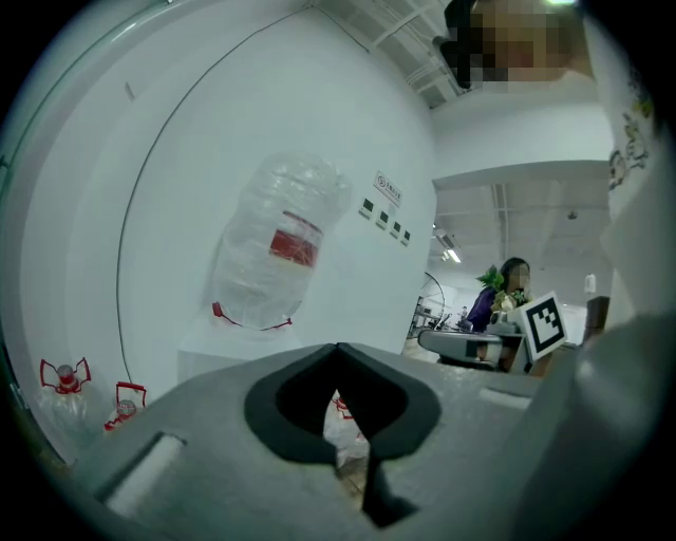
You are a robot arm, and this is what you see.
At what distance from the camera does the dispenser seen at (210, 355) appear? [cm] 23.3 centimeters
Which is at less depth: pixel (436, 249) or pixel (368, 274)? Pixel (368, 274)
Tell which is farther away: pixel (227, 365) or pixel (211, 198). Pixel (211, 198)
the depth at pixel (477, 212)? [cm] 279.0 centimeters
